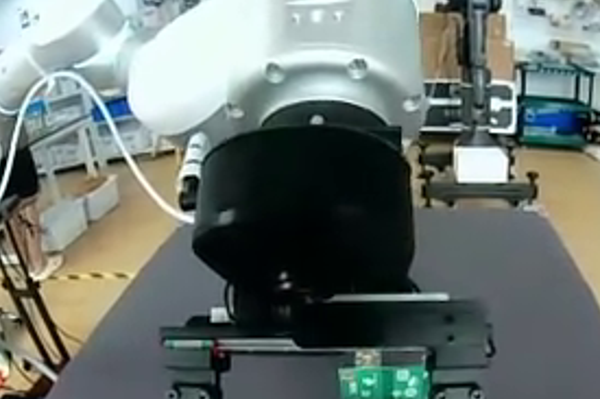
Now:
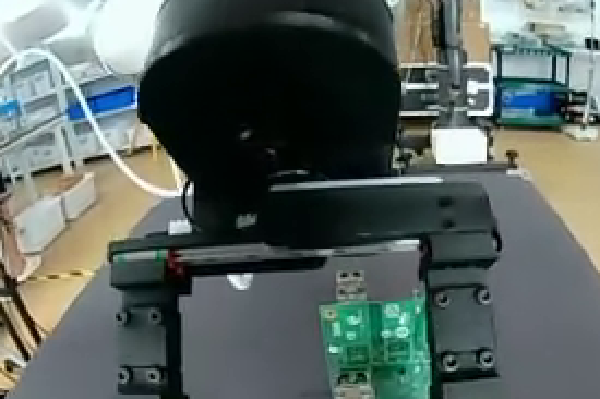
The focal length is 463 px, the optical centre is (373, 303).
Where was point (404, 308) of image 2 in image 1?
[413, 373]
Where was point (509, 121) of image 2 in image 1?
[531, 139]
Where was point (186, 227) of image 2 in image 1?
[226, 317]
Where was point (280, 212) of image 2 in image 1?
[308, 316]
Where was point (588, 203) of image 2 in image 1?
out of view
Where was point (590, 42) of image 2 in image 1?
out of view
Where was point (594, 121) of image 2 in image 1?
out of view
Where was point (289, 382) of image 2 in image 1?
out of view
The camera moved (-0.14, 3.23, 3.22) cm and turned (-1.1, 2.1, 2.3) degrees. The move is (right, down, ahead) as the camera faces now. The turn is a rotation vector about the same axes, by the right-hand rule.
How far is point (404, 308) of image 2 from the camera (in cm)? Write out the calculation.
In image 1: (413, 373)
Lens distortion: small
Corrected for the turn = (413, 373) rotated by (1.1, -2.1, -2.3) degrees = (398, 362)
Shift in y = 362 − 308 = 54 px
Pixels from centre = 362 − 303 = 59 px
Depth = (focal length × move down − pixels from centre × move ahead) / shift = (463 × 3.23 − 59 × 3.22) / 54 = (1495.49 − 189.98) / 54 = 1305.51 / 54 = 24.2 cm
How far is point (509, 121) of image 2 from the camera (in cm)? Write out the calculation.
In image 1: (531, 139)
Lens distortion: too large to triangulate
Depth ≈ 355.6 cm
